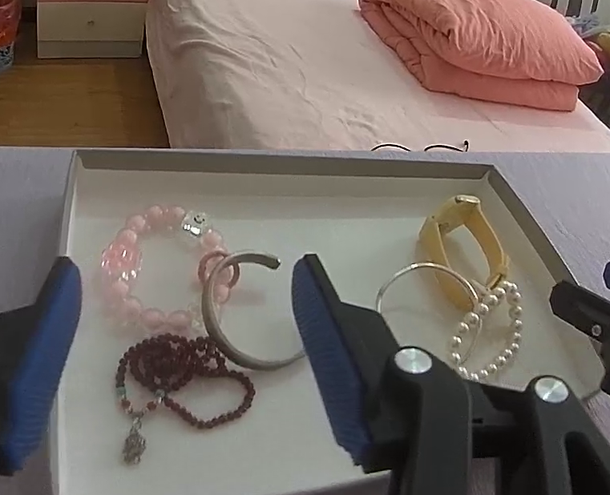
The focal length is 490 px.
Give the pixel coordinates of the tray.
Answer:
(72, 235)

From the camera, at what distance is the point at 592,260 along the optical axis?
40.4 cm

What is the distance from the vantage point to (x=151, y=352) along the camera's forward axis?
224mm

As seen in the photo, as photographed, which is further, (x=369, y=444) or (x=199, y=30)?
(x=199, y=30)

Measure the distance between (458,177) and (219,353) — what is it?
0.812 feet

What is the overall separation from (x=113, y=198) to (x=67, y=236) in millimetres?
49

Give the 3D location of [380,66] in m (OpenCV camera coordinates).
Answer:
(0.222, -0.481, 1.283)

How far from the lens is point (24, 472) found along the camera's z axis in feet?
0.571

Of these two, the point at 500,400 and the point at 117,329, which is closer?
the point at 500,400

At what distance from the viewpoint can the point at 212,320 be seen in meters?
0.242

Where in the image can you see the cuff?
(246, 330)

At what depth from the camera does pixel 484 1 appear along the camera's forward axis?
49.56 inches

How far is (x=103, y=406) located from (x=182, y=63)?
46.36 inches

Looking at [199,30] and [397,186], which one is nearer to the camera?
[397,186]

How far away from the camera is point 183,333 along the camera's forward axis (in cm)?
24.0

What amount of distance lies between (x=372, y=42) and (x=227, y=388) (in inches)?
53.48

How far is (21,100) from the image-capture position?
4.632ft

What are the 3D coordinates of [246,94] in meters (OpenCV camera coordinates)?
(-0.120, -0.323, 1.001)

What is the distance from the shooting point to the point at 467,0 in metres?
1.246
